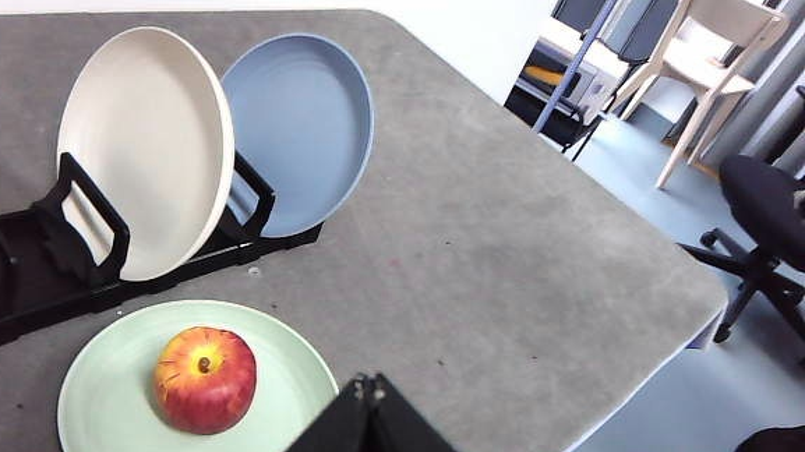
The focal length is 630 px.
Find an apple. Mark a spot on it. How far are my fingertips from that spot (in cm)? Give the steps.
Where the fingertips would meet: pixel (368, 395), depth ≈ 13.3 cm
Apple: pixel (205, 374), depth ≈ 44.1 cm
Forward = object depth − fingertip depth = 44.1 − 13.3 = 30.8 cm
Right of the fingertips ≈ -11.4 cm
Down from the fingertips ≈ 4.8 cm
Total distance = √(forward² + right² + down²) = √(30.8² + (-11.4)² + 4.8²) = 33.2 cm
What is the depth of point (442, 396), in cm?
56.9
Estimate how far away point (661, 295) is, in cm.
79.2
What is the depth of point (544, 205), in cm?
85.2
